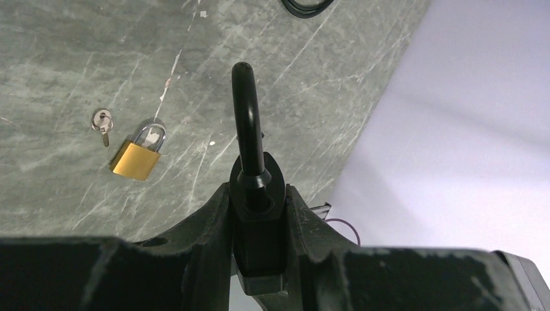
Of the left or right border of the picture, which does the brass padlock sit nearer to? left
If the camera pans left, will the brass padlock drift toward the middle of the frame? yes
After turning this image 90 degrees to the right, is the small silvery key seen at (102, 119) in the bottom or top half? top
